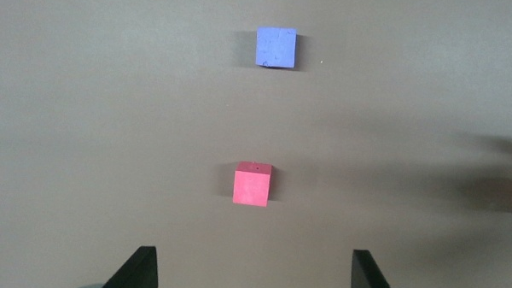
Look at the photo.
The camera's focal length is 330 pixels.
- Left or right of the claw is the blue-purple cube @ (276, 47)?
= right
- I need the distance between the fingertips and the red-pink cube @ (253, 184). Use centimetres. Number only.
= 41
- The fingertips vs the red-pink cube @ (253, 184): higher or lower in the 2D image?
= lower
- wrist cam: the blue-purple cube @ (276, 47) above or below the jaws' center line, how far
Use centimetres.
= up 18
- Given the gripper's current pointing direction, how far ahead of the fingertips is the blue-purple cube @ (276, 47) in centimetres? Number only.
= 37
